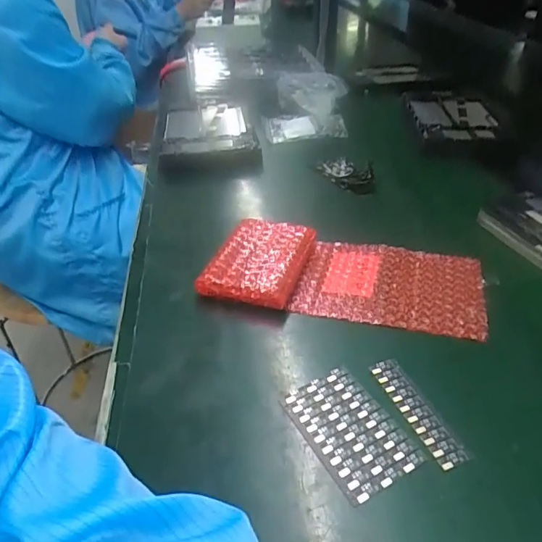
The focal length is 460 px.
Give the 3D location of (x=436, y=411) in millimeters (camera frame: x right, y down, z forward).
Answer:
(127, 108, 353)

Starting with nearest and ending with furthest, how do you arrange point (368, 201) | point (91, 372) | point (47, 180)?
point (368, 201) < point (47, 180) < point (91, 372)

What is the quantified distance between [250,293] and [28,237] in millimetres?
506

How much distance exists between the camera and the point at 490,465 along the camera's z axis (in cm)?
31.7

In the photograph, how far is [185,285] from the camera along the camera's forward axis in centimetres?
50.5

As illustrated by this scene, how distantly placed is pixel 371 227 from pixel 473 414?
44.0 centimetres

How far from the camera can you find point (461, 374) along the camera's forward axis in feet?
1.217

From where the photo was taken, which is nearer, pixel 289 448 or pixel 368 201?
pixel 289 448

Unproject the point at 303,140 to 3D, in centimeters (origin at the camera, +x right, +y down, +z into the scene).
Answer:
(5.9, -23.9, 84.1)

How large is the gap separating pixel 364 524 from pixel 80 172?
0.720 metres

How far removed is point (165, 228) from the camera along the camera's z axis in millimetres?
606

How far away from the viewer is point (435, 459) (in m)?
0.324

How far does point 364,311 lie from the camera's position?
44.2 centimetres

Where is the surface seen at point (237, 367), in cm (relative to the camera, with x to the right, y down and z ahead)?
(-2.9, 8.4, 39.9)

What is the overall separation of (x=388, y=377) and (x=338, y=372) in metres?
0.040

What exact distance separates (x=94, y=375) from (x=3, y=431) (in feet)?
4.058

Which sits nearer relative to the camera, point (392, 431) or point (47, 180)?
point (392, 431)

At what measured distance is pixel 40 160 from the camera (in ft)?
2.474

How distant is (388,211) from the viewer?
703 millimetres

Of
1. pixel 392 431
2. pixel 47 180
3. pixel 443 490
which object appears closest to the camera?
pixel 443 490

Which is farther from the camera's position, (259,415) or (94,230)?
(94,230)

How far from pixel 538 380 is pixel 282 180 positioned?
47.5cm

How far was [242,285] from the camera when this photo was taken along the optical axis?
0.452 m
